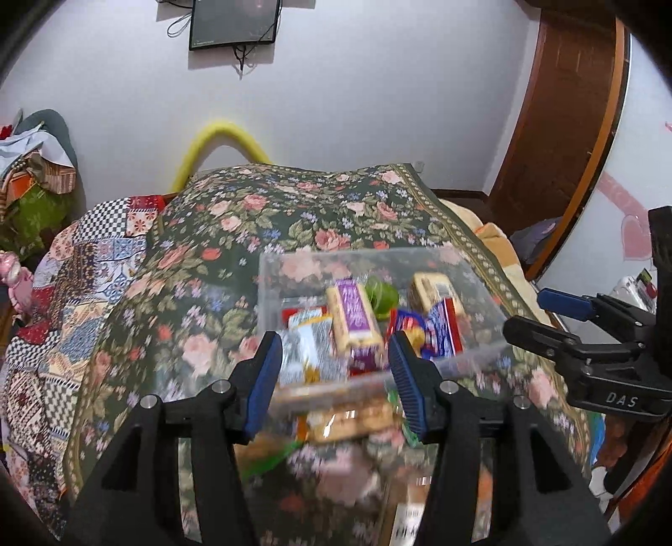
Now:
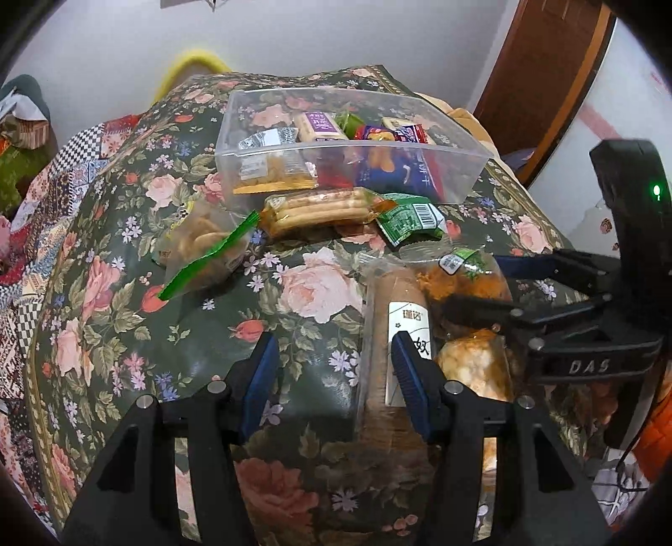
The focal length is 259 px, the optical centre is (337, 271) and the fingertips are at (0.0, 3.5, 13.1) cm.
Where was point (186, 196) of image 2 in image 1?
[223, 366]
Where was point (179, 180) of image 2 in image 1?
[214, 344]
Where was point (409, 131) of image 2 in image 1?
[440, 317]
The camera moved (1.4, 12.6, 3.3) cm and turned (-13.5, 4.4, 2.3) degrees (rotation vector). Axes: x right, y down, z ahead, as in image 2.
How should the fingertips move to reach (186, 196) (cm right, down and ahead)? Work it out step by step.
Same point in image 1: (223, 366)
Lens distortion: too large to triangulate
Depth ≈ 22.7 cm
Right of the camera ≈ -15.6 cm
Down from the camera ≈ -7.7 cm
From the fingertips = (right, down, depth) - fingertips = (-15.6, -7.7, 22.7) - (0.0, 3.5, 13.1) = (-15.6, -11.2, 9.6) cm
Between the fingers? no
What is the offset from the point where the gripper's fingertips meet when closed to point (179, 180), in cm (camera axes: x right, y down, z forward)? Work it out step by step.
Same point in image 1: (214, 344)
Lens distortion: too large to triangulate
Depth ≈ 23.2 cm
Right of the camera ≈ -17.3 cm
Down from the camera ≈ -9.9 cm
From the fingertips = (right, down, depth) - fingertips = (-17.3, -9.9, 23.2) - (0.0, 3.5, 13.1) = (-17.3, -13.4, 10.1) cm
Between the fingers? no
